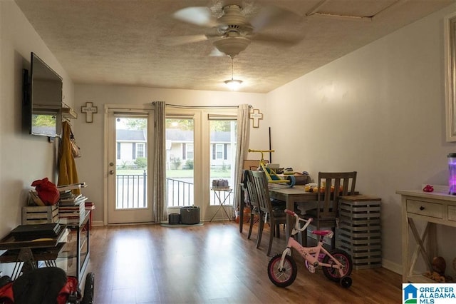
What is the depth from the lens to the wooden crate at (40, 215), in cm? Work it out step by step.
Opposite edges: (21, 215), (58, 213)
True size across the line of sight ≈ 29.9 cm
Size in the image = sqrt((58 - 21)^2 + (215 - 213)^2) = 37 px
Focal length ≈ 340 px
Distance = focal length * true size / size in the image = 340 * 29.9 / 37 = 274.8 cm
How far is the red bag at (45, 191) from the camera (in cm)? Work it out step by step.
Opposite edges: (38, 179), (54, 204)
True size across the line of sight ≈ 24.1 cm
Size in the image = sqrt((54 - 38)^2 + (204 - 179)^2) = 30 px
Distance = focal length * true size / size in the image = 340 * 24.1 / 30 = 273.1 cm
